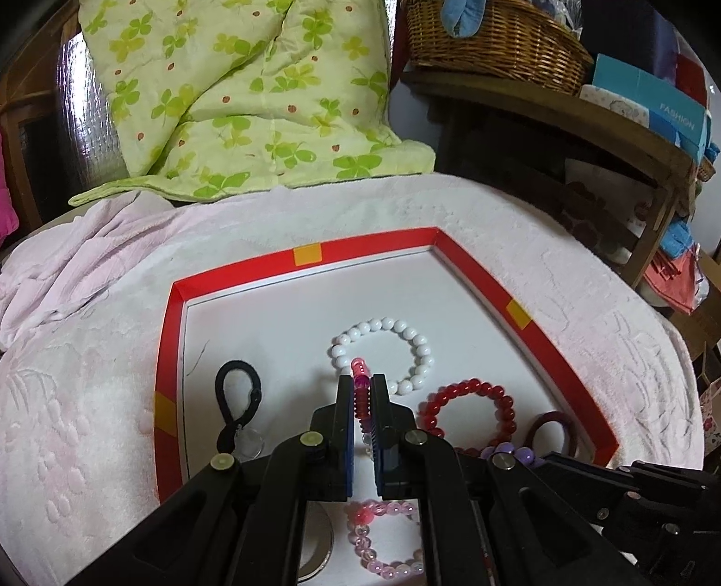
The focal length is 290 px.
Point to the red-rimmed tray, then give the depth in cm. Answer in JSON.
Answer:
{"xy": [307, 255], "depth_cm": 25.2}

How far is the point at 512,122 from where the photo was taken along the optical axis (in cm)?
72.7

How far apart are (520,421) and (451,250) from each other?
176 millimetres

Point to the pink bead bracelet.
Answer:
(362, 395)

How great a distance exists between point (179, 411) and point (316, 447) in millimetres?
137

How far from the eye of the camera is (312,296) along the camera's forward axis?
0.774 ft

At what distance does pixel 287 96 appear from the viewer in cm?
52.8

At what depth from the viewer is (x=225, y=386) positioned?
16.9cm

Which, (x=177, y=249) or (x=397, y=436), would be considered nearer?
(x=397, y=436)

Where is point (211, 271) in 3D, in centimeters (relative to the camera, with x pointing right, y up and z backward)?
(-12.9, 2.0, -22.2)

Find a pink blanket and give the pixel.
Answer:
(80,409)

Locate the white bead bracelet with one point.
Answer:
(383,353)

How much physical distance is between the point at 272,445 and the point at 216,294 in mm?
147

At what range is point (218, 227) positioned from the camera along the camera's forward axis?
0.356 meters

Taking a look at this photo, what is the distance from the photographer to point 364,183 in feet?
1.590

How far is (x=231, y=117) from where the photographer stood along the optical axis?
0.514m

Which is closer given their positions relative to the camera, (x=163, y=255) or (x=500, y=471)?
(x=500, y=471)

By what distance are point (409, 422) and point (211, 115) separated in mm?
717

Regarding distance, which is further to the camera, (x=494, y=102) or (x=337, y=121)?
(x=337, y=121)

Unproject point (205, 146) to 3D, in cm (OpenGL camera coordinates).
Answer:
(-34.3, 33.5, -50.7)

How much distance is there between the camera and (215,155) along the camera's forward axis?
50.0 cm
